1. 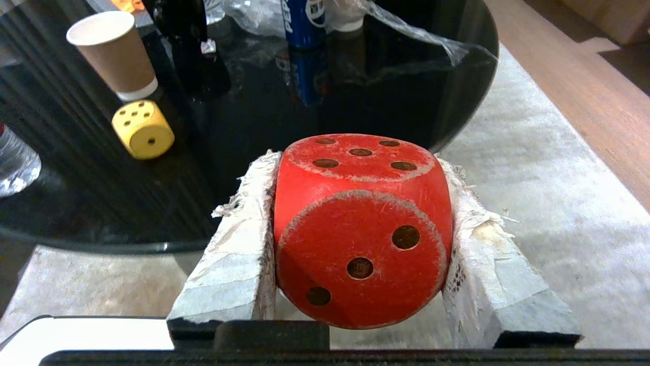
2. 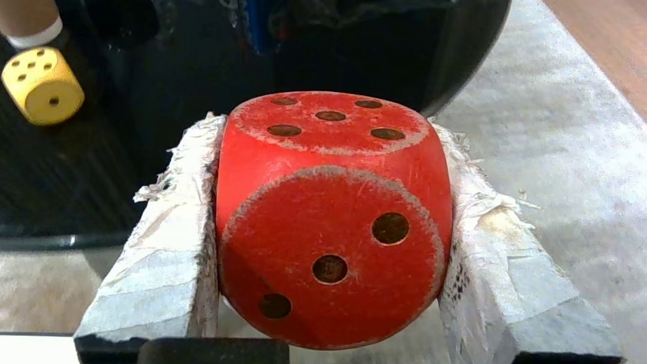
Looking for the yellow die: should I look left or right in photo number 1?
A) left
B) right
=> A
